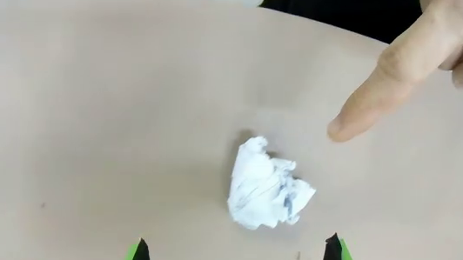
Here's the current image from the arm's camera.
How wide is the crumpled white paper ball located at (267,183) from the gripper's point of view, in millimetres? It's about 49 millimetres across.
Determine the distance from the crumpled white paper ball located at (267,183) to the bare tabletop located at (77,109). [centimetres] Just about 12.8 centimetres.
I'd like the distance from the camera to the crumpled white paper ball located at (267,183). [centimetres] Somewhere near 18.6 centimetres.
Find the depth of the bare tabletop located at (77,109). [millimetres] It's 184 millimetres away.
